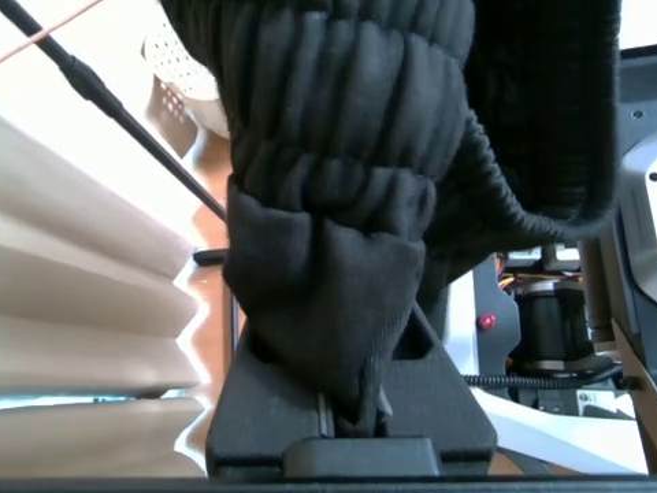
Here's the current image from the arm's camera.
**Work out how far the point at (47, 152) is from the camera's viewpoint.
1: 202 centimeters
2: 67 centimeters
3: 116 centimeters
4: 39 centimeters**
2

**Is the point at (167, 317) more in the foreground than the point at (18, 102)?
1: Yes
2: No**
2

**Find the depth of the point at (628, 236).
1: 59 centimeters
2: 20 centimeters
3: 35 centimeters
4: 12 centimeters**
3

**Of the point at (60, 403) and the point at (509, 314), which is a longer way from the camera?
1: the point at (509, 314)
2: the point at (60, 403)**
1

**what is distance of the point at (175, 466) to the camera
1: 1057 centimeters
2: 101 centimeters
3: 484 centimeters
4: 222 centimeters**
2

